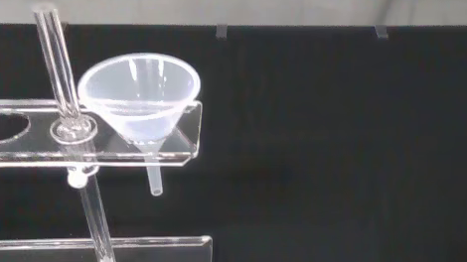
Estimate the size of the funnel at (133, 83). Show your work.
Actual size ≈ 7.8 cm
Endpoints: (103, 60), (179, 119)
Apparent size = √((179 - 103)² + (119 - 60)²) = 96 px
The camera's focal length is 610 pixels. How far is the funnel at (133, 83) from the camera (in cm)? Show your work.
Depth = focal length × actual size / apparent size = 610 × 7.8 / 96 = 49.6 cm
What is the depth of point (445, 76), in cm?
93.2
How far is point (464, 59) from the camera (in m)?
0.97
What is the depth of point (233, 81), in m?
0.89
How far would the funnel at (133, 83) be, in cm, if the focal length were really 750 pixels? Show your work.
Depth = focal length × actual size / apparent size = 750 × 7.8 / 96 = 60.9 cm
